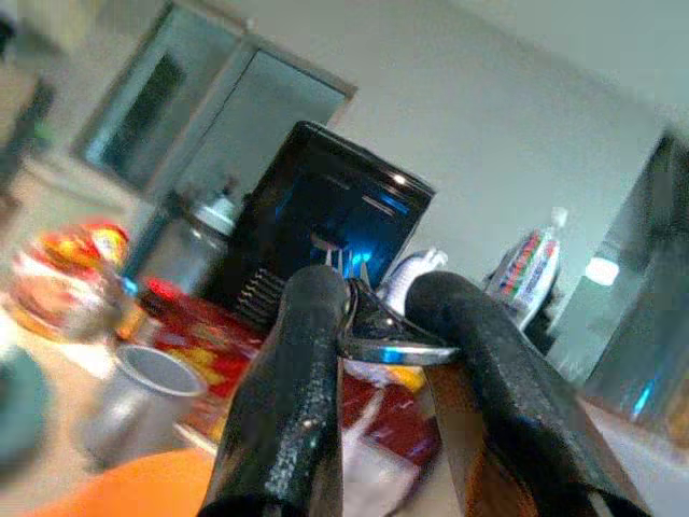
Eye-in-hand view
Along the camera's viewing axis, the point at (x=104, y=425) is 32.7 cm out.
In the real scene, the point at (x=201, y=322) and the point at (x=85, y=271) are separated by 16.2 cm, point to point.
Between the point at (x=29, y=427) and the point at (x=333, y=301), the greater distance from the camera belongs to the point at (x=29, y=427).
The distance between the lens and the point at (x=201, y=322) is 50.5 cm.
